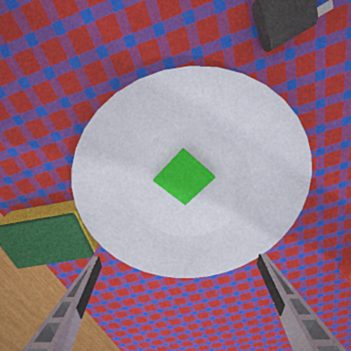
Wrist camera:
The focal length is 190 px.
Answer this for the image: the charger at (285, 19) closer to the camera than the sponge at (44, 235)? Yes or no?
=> yes
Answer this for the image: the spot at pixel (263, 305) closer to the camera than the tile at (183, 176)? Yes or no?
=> no
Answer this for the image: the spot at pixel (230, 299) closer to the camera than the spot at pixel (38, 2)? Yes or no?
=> no
